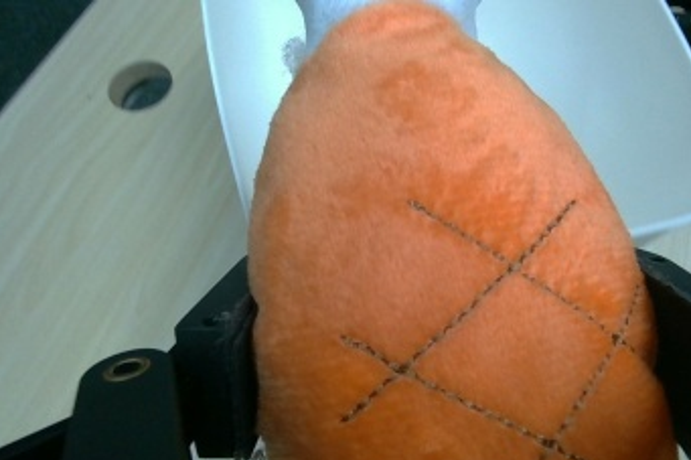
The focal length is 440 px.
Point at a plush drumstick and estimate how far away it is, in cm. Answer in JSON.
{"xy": [448, 264], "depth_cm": 6.5}
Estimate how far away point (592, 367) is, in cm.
6.7
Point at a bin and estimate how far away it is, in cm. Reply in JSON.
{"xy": [631, 130], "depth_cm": 22.4}
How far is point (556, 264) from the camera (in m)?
0.067
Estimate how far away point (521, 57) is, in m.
0.299
